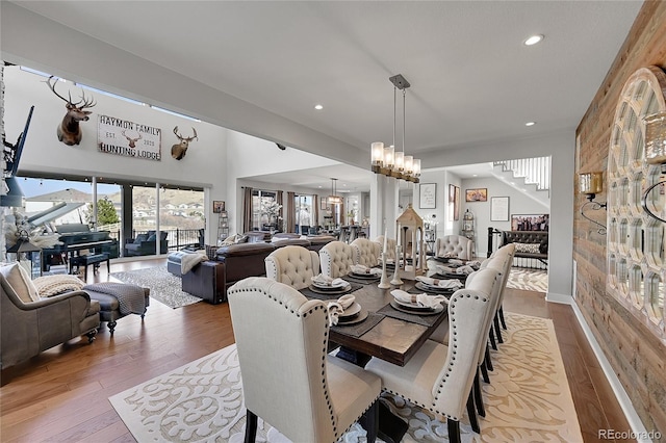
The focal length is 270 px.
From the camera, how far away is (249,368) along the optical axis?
4.37ft

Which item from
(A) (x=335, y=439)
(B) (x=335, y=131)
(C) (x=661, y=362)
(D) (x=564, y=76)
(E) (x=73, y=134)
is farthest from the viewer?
(E) (x=73, y=134)

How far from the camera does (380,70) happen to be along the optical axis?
2586 mm

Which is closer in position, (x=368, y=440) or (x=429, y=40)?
(x=368, y=440)

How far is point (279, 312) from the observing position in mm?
1080

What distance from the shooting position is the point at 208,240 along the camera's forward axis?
945 cm

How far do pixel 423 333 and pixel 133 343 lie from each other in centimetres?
303

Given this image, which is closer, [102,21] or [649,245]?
[649,245]

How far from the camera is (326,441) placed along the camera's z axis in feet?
3.82

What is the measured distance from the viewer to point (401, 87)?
2.88 meters

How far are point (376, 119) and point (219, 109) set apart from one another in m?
2.12

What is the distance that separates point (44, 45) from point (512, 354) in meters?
4.81

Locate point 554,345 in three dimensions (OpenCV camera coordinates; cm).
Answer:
(236, 133, 286)

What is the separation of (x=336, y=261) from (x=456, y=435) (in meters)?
1.80

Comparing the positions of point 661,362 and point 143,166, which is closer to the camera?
point 661,362

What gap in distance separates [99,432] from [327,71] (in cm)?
328

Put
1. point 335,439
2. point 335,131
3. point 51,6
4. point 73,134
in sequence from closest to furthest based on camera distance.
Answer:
point 335,439, point 51,6, point 335,131, point 73,134

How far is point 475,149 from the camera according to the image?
5148 mm

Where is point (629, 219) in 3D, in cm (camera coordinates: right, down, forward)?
(203, -1, 184)

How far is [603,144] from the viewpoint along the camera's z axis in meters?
2.74

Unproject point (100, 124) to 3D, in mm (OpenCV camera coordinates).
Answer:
(-5974, -2499, 6898)

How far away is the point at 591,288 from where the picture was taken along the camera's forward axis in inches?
116

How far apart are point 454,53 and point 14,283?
4.27 metres
